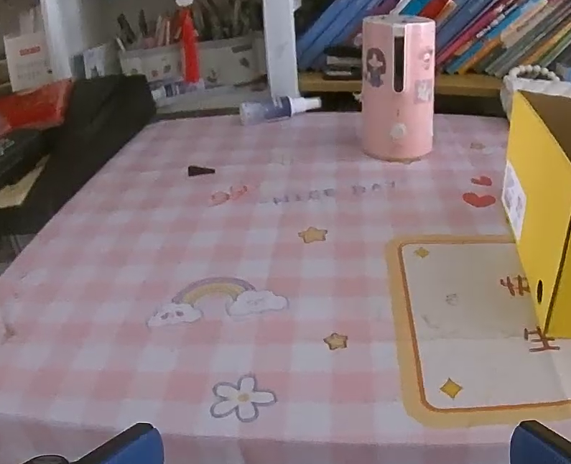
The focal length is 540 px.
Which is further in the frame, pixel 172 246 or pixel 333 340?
pixel 172 246

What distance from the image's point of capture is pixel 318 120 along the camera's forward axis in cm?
75.4

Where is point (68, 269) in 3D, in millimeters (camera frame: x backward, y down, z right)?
(-462, 30, -199)

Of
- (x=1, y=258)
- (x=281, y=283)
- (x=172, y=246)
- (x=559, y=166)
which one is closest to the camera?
(x=559, y=166)

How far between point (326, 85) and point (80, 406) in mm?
614

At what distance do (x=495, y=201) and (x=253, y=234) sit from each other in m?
0.242

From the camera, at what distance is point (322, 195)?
1.785 ft

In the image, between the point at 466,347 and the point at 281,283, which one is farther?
the point at 281,283

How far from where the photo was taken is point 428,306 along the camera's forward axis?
376 millimetres

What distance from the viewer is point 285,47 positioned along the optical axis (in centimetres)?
75.5

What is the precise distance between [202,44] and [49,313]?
649 millimetres

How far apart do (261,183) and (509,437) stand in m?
0.387

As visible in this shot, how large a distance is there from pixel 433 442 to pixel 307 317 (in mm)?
136

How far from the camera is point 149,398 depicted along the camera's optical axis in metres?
0.319

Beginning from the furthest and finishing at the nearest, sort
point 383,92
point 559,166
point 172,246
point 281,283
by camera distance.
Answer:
1. point 383,92
2. point 172,246
3. point 281,283
4. point 559,166

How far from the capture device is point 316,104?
77.5cm

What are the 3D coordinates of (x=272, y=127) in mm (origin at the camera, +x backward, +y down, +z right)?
(-742, -146, -19)

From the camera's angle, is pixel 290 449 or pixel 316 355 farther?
pixel 316 355

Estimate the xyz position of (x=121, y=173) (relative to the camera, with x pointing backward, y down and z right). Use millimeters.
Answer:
(-646, -76, -205)

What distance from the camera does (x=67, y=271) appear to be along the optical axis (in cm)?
46.0

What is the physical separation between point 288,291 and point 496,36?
24.18 inches

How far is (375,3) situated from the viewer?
0.782 metres

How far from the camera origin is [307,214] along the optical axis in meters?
0.509
